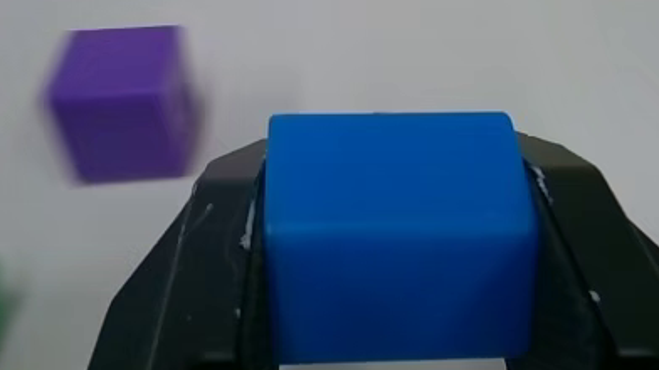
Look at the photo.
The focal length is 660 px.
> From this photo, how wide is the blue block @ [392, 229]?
About 1.1 inches.
